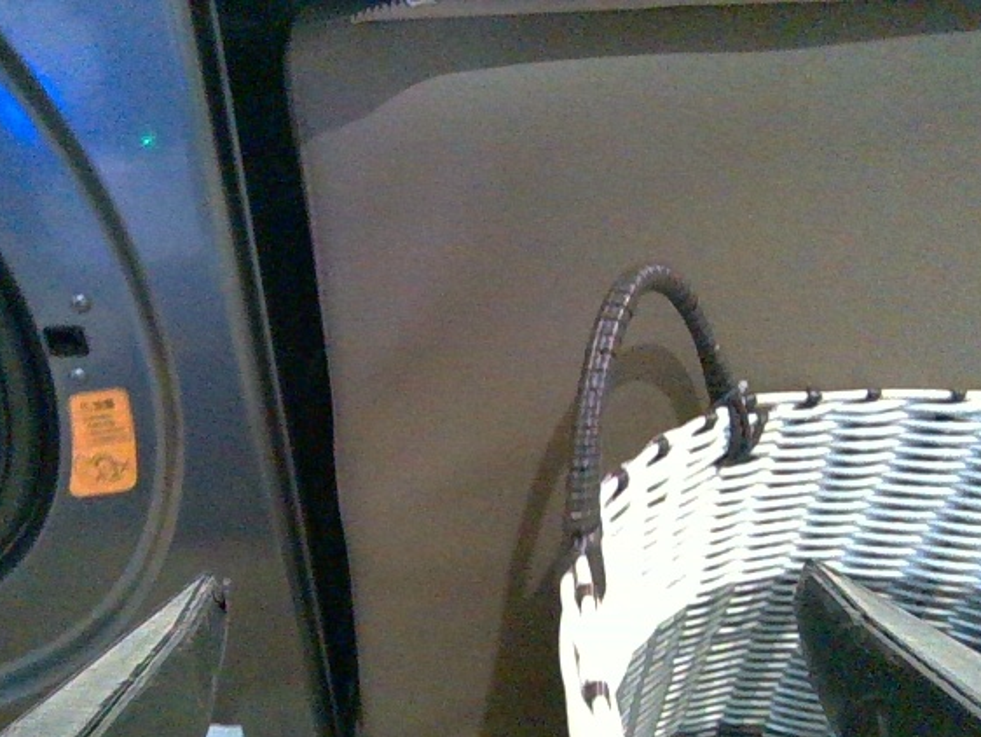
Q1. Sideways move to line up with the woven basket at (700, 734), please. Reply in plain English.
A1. The lateral offset of the woven basket from the gripper fingertips is 146 mm to the right.

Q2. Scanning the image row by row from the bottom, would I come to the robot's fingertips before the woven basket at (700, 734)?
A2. No.

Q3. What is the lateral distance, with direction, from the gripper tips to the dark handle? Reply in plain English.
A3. The side-to-side move that centers the gripper on the dark handle is 77 mm to the right.

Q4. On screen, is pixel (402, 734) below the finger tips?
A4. Yes.

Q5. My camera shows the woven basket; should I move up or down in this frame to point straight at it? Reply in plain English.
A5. In this camera frame, the fingers aim at the woven basket once they move down.

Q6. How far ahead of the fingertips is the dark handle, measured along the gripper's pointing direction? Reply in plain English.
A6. The approach-axis offset between the TCP and the dark handle is 188 mm.

